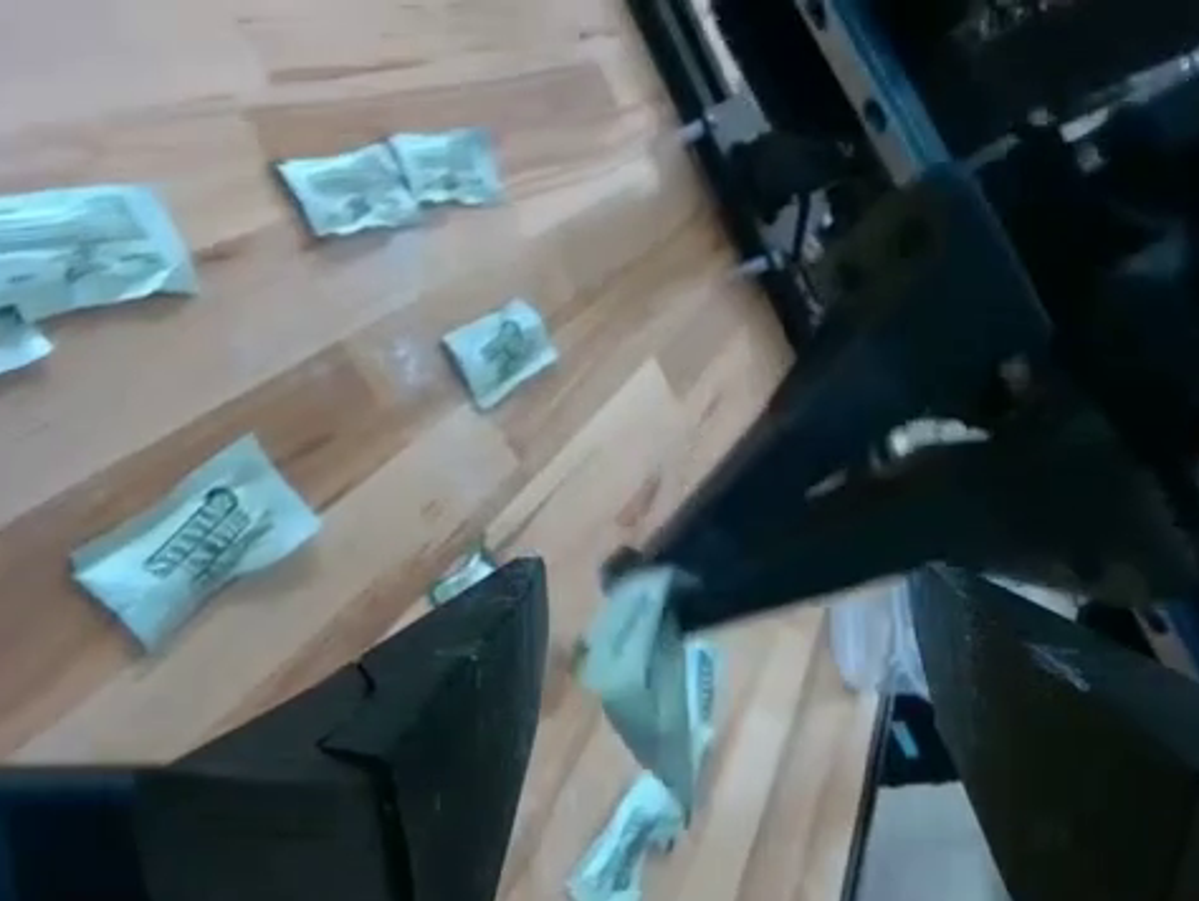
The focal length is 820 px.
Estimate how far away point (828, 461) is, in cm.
12.7
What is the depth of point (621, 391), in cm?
42.7
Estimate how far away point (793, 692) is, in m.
0.49
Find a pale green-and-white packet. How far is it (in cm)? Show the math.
Location: (233, 520)
Edge pixels: (105, 606), (285, 480)
Size in pixels = sqrt((285 - 105)^2 + (606 - 480)^2) = 220 px
Actual size ≈ 6.0 cm
Depth = focal length * actual size / size in pixels = 820 * 6.0 / 220 = 22.4 cm
